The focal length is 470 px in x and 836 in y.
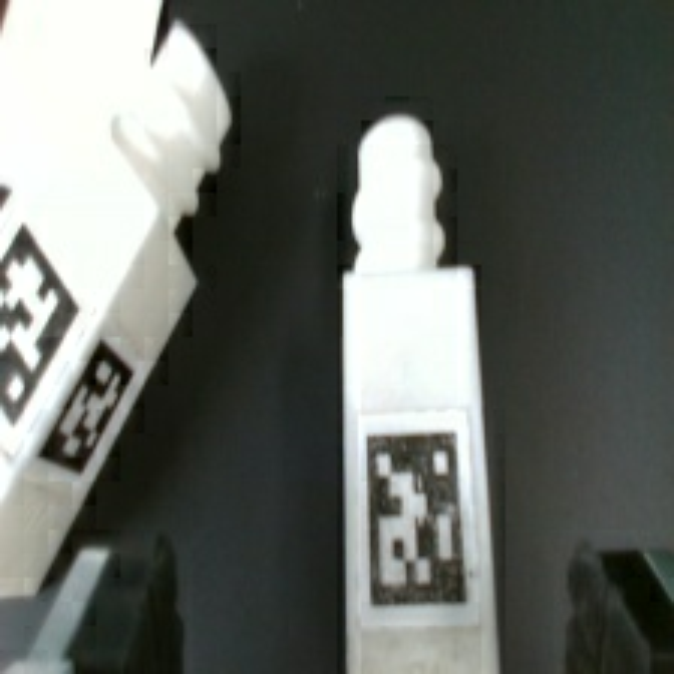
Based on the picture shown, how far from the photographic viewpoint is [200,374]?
13.5 cm

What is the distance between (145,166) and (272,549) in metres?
0.064

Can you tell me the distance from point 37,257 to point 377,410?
0.263ft

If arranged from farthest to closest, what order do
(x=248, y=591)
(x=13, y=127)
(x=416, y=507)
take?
1. (x=13, y=127)
2. (x=248, y=591)
3. (x=416, y=507)

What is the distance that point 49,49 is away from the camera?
15.1cm

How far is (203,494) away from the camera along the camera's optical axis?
0.424ft

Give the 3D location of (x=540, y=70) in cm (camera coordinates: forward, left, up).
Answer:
(15.2, -6.3, 4.7)

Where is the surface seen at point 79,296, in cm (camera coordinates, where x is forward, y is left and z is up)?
(10.8, 5.9, 0.4)

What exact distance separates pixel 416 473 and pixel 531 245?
0.067 meters

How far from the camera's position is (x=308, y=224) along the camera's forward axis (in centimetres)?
14.3

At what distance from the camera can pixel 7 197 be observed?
14.2cm

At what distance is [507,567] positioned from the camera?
0.415 feet

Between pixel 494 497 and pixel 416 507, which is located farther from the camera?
pixel 494 497

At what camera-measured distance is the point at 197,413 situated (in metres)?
0.133

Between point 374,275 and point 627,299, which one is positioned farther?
point 627,299

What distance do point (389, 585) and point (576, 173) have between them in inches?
3.86

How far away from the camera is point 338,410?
13.3cm

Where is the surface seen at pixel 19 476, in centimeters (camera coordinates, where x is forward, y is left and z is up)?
(10.2, 6.9, -1.8)

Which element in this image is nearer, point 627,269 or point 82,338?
point 82,338

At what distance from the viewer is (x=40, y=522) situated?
11.4 cm

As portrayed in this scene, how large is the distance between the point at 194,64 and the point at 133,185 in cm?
2.7

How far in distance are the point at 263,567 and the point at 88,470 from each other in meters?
0.048

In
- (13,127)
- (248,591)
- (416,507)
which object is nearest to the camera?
(416,507)
